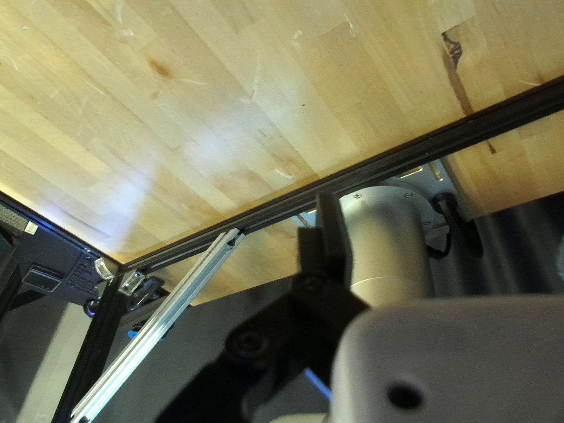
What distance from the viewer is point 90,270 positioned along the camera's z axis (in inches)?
41.64

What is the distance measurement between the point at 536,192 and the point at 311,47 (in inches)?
12.09

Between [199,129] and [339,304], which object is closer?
[339,304]

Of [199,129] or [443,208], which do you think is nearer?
[199,129]

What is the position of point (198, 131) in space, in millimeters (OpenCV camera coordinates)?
(-86, -82, 424)

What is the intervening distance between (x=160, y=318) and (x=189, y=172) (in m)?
0.181

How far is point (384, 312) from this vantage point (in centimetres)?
9.1

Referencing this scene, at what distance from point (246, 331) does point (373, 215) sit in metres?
0.376

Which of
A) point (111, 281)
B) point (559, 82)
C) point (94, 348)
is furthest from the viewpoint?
point (111, 281)

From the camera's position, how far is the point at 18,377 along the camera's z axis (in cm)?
201.2

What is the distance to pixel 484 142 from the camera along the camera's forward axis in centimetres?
40.8

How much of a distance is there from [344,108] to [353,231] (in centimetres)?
15.2

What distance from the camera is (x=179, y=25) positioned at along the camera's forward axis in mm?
337

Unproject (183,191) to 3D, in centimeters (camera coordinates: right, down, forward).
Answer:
(-11.9, -2.5, 49.7)

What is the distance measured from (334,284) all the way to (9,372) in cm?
246.9

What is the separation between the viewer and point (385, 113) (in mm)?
390

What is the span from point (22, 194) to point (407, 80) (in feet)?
1.564

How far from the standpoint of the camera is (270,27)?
33.4cm

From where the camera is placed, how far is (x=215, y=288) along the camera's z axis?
0.668 meters

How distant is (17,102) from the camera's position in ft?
1.352

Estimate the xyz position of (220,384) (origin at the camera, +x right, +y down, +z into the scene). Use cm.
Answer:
(-1.4, 3.9, 9.4)

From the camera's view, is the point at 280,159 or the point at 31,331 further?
the point at 31,331

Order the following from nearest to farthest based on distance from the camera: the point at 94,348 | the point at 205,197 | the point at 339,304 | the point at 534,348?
the point at 534,348, the point at 339,304, the point at 205,197, the point at 94,348
